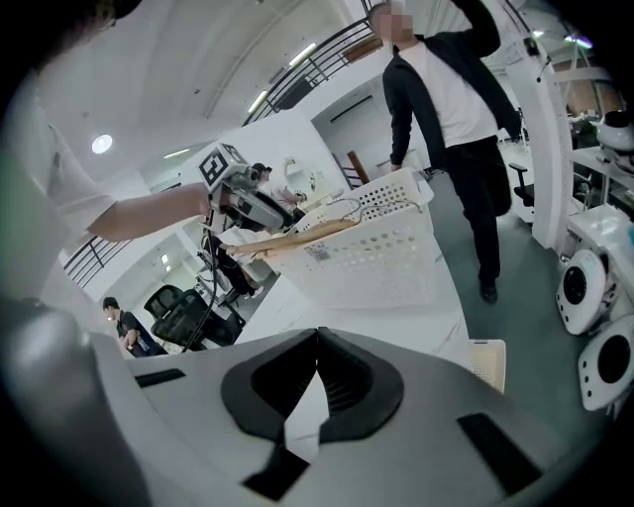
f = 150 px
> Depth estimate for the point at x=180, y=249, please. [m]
3.243 m
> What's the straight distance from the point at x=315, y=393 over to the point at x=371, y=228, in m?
0.318 m
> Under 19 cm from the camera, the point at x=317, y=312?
nope
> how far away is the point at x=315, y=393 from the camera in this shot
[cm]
23.1 cm
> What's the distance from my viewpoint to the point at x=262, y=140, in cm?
183.5 cm
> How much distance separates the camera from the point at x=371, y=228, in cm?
18.5 cm
